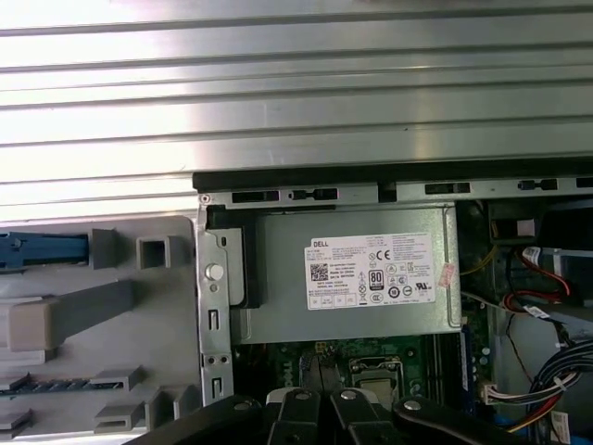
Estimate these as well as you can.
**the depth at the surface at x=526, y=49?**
~0.38 metres.

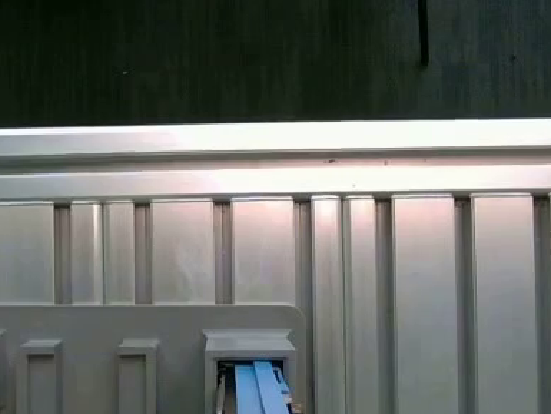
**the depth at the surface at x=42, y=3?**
~1.10 metres.

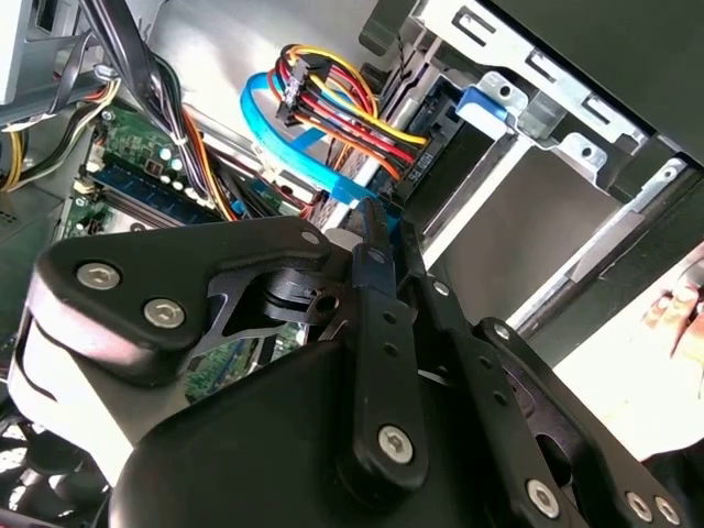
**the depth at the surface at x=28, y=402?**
~0.08 metres.

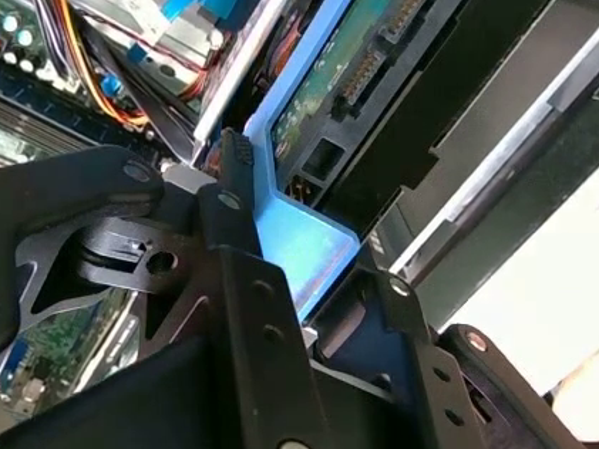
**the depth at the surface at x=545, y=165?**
~0.17 metres.

